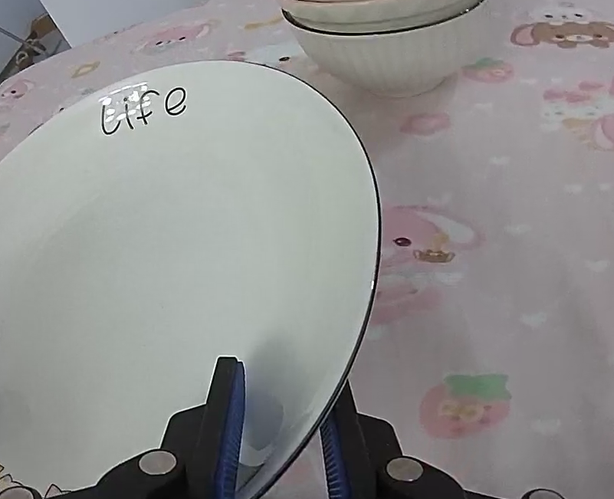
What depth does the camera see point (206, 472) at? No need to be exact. Point (206, 472) sits about 3 inches away.
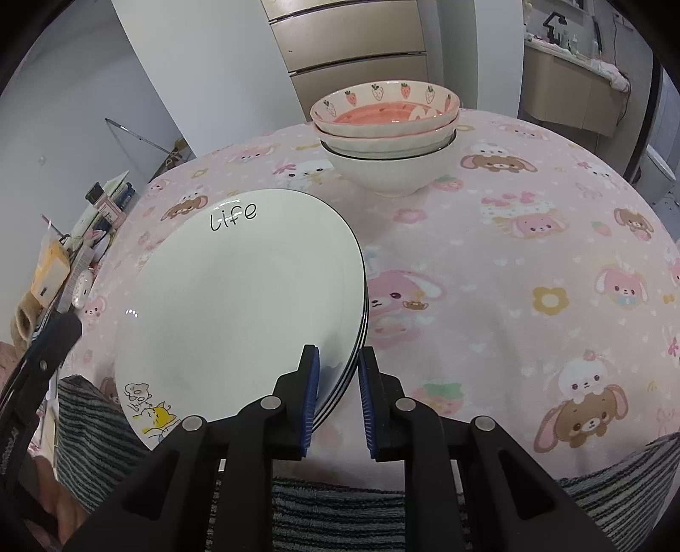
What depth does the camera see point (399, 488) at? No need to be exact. Point (399, 488) sits about 4 inches away.
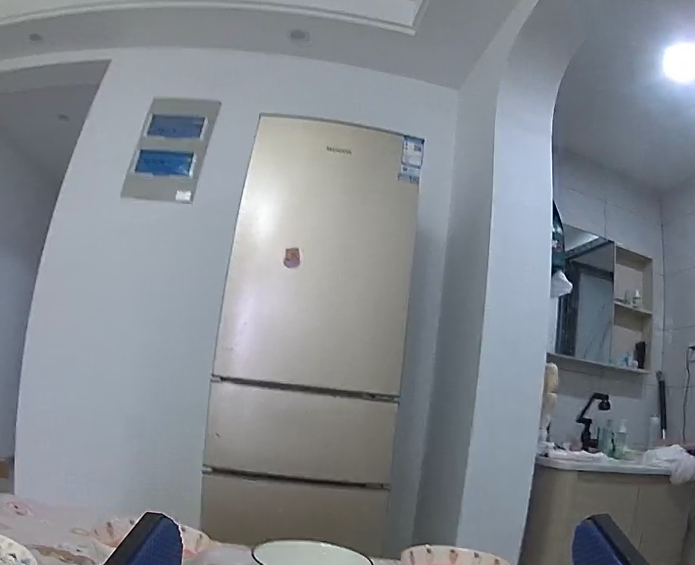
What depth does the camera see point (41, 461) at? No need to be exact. Point (41, 461) sits about 59 inches away.
